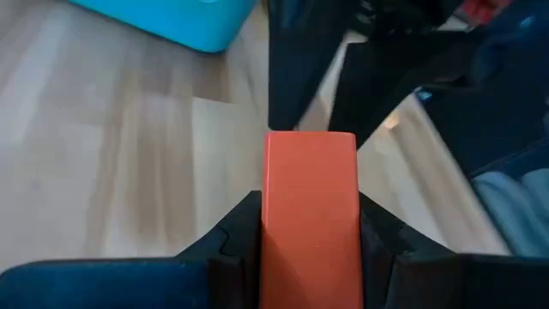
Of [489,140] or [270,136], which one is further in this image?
[489,140]

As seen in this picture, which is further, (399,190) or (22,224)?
(399,190)

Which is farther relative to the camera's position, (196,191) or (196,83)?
(196,83)

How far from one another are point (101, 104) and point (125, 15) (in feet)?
0.272

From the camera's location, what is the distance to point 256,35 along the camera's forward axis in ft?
0.971

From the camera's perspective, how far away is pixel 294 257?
0.079 m

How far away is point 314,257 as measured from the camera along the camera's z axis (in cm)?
7.8

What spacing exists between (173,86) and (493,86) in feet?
2.139

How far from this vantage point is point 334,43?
96 mm

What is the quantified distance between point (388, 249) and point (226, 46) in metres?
0.229

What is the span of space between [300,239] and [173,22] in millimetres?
206

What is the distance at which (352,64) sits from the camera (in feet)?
0.496

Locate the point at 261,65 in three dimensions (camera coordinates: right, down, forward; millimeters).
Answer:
(-15, -89, 271)

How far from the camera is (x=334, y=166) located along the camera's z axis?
87 millimetres

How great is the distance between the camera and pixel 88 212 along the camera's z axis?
5.43 inches

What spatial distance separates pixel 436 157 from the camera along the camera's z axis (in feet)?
1.068

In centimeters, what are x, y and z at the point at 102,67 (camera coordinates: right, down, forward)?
(-11.9, -6.1, 18.8)

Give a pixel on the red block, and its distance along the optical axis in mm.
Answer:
(310,214), 82 mm
